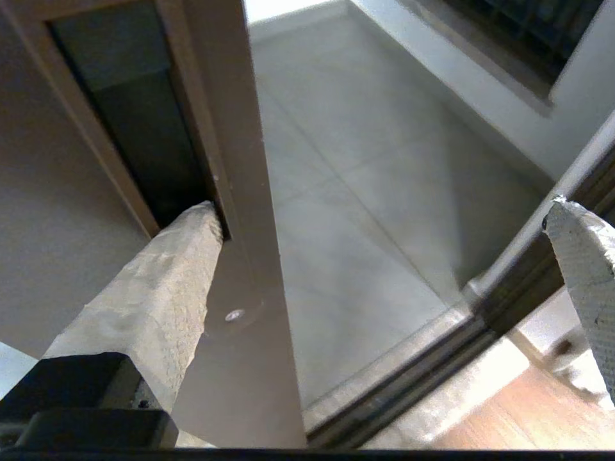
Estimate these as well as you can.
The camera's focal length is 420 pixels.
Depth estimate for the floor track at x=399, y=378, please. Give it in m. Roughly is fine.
1.2
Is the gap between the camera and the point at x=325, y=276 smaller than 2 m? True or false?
True.
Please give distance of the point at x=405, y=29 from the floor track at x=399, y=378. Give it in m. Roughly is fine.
1.5
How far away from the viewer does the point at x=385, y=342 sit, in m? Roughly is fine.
1.2
